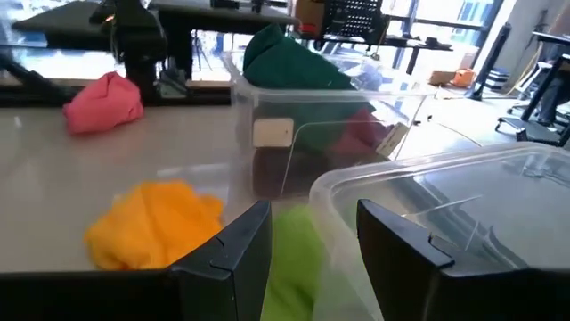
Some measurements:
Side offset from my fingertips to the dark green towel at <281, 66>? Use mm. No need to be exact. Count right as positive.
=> -18
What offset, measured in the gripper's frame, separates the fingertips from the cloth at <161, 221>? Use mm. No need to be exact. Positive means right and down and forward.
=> (-124, 87, 129)
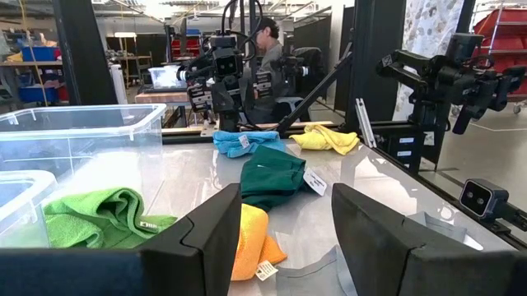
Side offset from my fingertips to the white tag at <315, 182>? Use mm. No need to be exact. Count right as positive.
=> 80
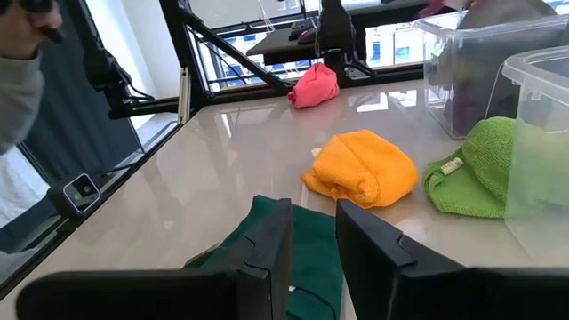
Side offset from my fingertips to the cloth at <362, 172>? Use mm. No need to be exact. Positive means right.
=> 71
